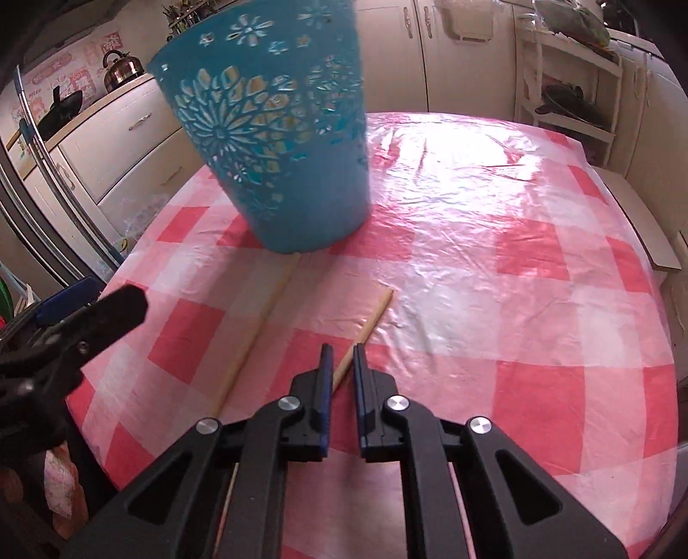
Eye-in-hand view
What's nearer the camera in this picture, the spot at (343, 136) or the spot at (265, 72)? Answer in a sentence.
The spot at (265, 72) is in front.
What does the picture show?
A black gripper reaches toward thin wooden sticks on a table with a checked cloth, near a patterned teal container in a kitchen.
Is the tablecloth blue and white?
No, it's red and white.
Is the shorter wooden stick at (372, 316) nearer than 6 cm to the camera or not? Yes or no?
No
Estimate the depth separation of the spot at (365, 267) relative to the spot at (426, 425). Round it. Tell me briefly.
Approximately 10 cm.
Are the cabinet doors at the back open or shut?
The cabinet doors at the back are shut.
